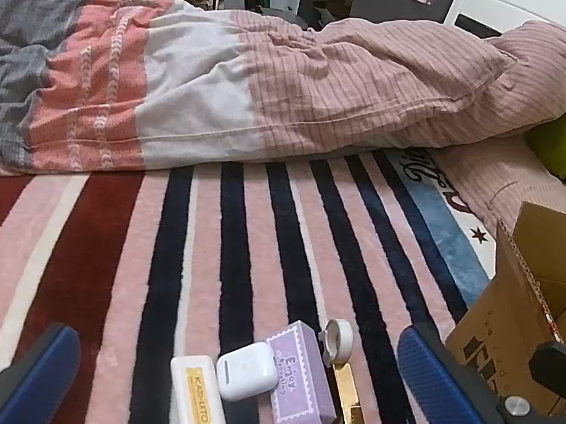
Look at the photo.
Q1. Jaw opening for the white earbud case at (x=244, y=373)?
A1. Approximately 4.8 cm.

